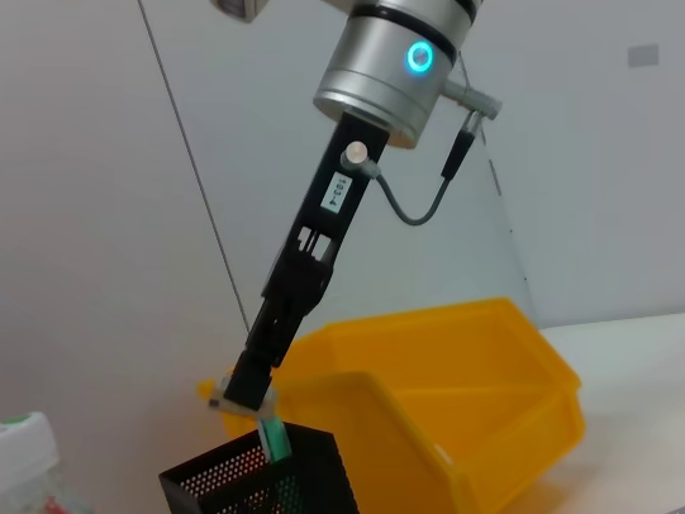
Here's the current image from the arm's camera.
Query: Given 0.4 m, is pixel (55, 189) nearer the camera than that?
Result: No
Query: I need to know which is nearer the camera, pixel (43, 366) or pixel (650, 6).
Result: Pixel (43, 366)
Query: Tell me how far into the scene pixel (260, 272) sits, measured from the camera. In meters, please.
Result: 0.680 m
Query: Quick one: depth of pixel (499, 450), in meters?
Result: 0.436 m
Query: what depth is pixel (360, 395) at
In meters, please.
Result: 0.438 m
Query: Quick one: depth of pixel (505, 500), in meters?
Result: 0.433 m
